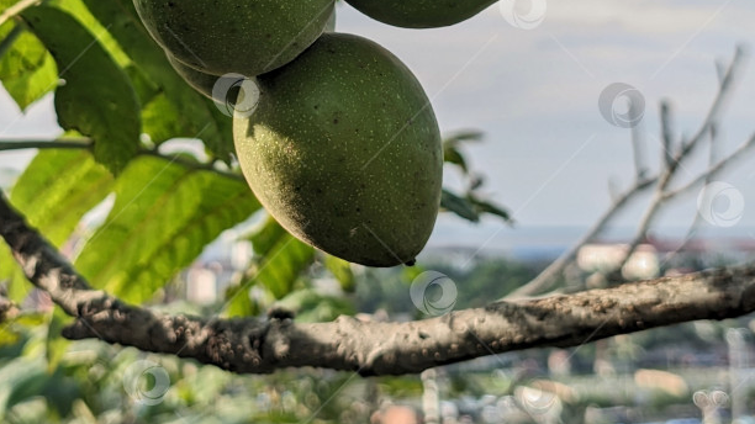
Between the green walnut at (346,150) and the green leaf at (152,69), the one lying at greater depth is the green leaf.
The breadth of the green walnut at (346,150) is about 4.6 cm.
